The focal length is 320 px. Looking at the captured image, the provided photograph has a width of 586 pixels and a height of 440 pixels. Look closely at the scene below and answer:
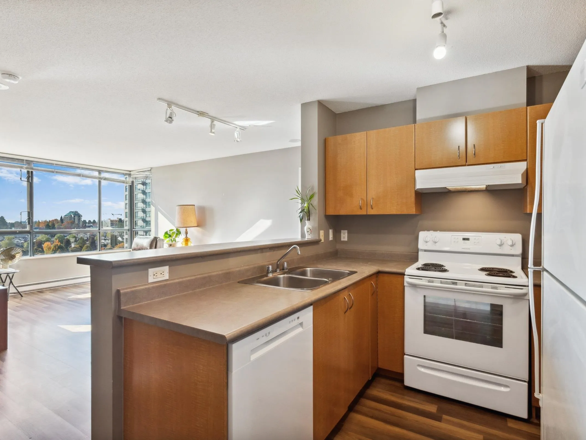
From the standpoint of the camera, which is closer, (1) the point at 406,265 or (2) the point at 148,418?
(2) the point at 148,418

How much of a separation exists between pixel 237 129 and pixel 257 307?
9.54 feet

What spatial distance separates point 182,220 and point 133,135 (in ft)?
6.80

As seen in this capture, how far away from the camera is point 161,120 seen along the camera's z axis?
3.77 m

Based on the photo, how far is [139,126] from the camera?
399 centimetres

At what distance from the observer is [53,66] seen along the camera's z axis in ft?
7.88

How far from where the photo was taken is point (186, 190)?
6.58 meters

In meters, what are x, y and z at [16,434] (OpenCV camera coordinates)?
(-1.68, 1.30, 1.91)

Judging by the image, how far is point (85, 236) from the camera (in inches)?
257

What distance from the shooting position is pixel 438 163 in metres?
2.64

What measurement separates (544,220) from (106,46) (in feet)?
9.13

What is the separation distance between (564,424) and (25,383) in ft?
11.1

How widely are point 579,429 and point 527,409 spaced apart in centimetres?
142

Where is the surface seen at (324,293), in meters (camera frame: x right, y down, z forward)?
(0.17, 0.40, 1.76)

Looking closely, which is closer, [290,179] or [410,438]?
[410,438]

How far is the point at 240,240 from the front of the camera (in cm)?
601

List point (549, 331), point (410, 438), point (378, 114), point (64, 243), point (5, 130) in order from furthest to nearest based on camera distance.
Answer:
point (64, 243), point (5, 130), point (378, 114), point (410, 438), point (549, 331)

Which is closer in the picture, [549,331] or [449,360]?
[549,331]

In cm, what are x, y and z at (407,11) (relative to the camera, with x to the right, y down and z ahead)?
(65, -119, 184)

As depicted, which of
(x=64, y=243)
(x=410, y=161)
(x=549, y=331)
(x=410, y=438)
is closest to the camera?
(x=549, y=331)

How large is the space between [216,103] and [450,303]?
2.77 metres

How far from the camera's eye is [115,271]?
1.45 meters

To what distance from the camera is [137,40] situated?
82.7 inches
